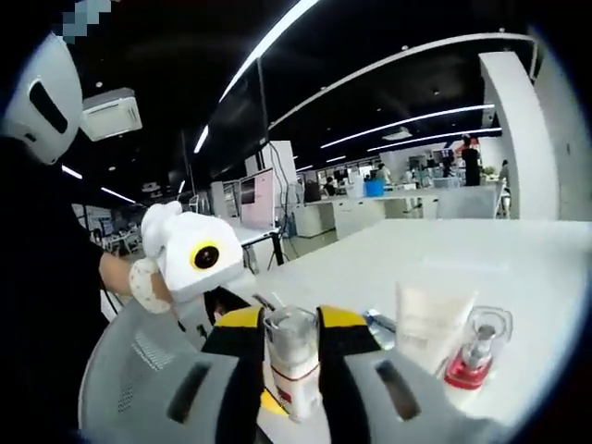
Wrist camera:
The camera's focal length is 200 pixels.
Give me the range from the camera to point (294, 225). [m] Leave out the unit. Answer: 4.3
For the log: distance between point (426, 154) and point (309, 287)? [m] Leave out the unit. Answer: 5.4
Work out how far point (368, 197) is from the camera's viewpoint. [m] Leave out the unit. Answer: 2.8
Which of point (280, 64) and point (426, 154) is at the greater distance from the camera? Answer: point (426, 154)
depth of point (296, 294)
[m] Leave out the unit. Answer: 0.5
Distance from camera: which is greater, point (309, 287) or point (223, 346)? Answer: point (309, 287)
Roughly how far is point (280, 64) from point (223, 346) in the actual scene? [m] Leave out the unit. Answer: 2.9
